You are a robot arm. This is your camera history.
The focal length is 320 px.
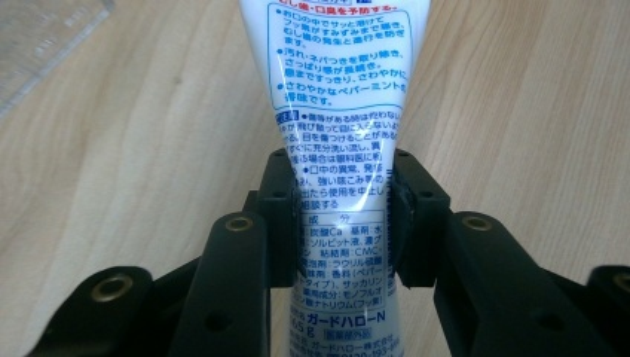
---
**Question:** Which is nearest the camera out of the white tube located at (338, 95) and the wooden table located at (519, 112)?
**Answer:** the white tube

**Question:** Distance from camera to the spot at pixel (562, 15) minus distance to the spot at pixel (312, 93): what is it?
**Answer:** 8.0 cm

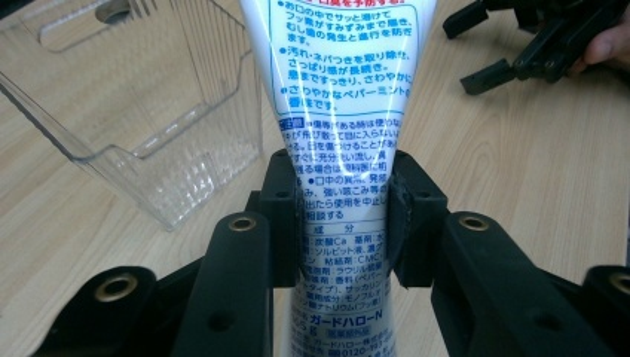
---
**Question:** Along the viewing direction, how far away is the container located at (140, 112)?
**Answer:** 25.0 cm

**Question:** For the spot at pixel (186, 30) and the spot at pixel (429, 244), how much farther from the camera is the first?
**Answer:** 15.0 cm

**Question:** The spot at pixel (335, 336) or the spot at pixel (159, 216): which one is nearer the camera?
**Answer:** the spot at pixel (335, 336)

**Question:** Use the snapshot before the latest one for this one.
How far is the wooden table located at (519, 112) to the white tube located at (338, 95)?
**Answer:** 11.6 cm

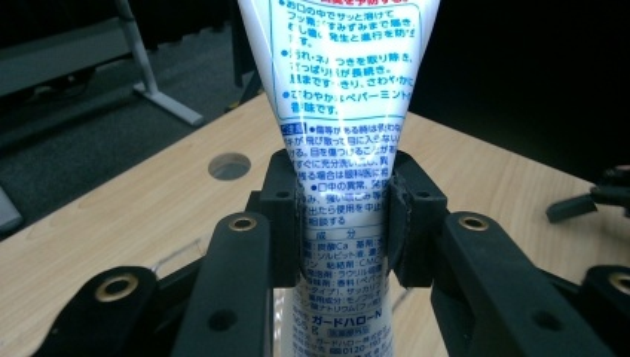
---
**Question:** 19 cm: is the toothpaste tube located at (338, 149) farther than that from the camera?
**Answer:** no

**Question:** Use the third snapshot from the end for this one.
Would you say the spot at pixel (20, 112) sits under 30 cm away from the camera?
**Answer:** yes

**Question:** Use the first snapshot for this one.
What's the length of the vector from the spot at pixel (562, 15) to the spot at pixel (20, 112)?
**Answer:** 26.8 cm

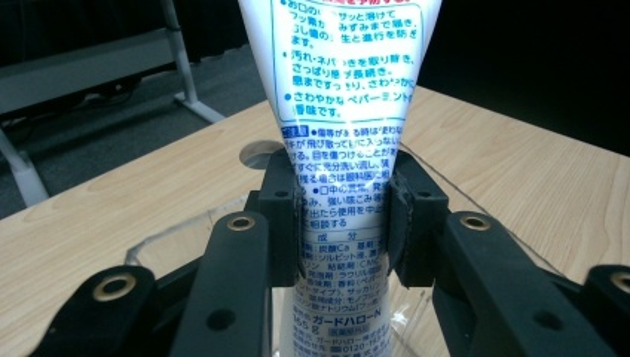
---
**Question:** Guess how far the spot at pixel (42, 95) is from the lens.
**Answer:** 120.8 cm

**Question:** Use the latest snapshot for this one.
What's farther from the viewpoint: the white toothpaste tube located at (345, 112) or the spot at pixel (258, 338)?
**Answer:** the white toothpaste tube located at (345, 112)

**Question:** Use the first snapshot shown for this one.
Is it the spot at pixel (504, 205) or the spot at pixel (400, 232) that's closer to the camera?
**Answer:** the spot at pixel (400, 232)

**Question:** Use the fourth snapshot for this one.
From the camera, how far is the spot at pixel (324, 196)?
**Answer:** 9.0 cm

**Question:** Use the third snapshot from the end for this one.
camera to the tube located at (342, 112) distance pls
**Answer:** 8.9 cm

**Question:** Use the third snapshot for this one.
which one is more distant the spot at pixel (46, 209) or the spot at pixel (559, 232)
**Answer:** the spot at pixel (46, 209)

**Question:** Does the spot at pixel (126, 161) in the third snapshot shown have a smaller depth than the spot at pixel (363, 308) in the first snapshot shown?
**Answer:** no

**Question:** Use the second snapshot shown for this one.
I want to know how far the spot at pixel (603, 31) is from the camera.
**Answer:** 25.3 cm

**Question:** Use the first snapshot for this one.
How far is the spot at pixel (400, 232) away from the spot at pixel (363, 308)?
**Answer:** 2.3 cm

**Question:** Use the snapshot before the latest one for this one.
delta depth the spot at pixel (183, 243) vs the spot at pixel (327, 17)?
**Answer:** 22.0 cm

